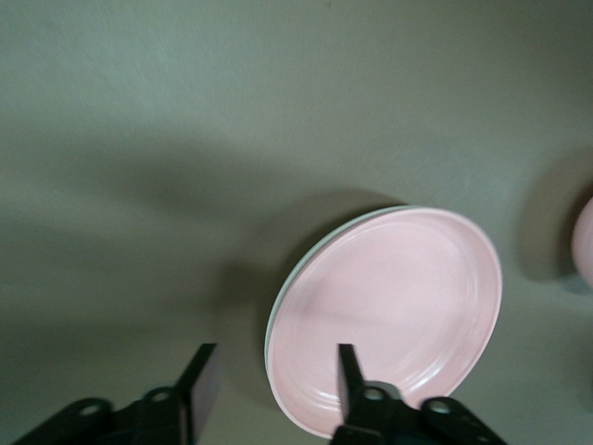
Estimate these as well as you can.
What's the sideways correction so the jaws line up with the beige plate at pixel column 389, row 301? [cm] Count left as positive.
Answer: -8.2
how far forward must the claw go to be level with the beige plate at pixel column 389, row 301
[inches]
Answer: 4.7
